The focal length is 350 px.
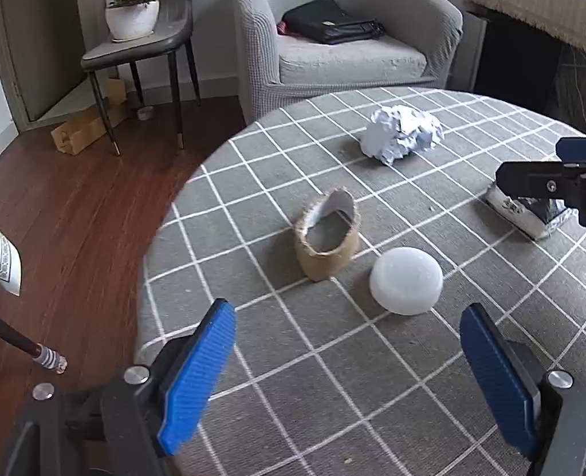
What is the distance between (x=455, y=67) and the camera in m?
1.426

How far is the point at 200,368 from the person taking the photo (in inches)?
3.66

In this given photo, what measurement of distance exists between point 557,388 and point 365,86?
1.065m

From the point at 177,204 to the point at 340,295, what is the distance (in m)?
0.134

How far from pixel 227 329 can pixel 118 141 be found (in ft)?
5.105

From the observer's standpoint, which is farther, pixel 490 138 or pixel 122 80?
pixel 122 80

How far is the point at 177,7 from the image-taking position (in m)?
1.172

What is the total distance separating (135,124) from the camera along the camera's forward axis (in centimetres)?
150.1

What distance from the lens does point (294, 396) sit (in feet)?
0.485

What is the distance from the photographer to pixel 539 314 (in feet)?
0.527

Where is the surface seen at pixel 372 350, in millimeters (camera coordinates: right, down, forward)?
(37, 55, 161)

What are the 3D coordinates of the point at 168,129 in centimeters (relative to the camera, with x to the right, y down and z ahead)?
(-55.6, -45.6, 141.8)

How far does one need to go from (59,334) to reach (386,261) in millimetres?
905

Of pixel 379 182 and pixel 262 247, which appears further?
pixel 379 182

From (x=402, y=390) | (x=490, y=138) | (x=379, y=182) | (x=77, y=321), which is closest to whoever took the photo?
(x=402, y=390)

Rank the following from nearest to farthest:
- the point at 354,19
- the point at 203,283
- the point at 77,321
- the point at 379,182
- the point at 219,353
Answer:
the point at 219,353, the point at 203,283, the point at 379,182, the point at 77,321, the point at 354,19

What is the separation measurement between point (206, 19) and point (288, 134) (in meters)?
1.394

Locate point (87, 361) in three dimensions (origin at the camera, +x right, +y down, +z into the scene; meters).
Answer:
(-0.497, 0.296, 0.697)

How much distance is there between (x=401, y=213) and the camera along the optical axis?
226mm

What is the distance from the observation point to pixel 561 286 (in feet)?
0.563

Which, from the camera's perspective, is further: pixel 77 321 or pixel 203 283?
pixel 77 321

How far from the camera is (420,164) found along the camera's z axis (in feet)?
0.872

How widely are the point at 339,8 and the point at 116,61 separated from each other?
87.5 centimetres
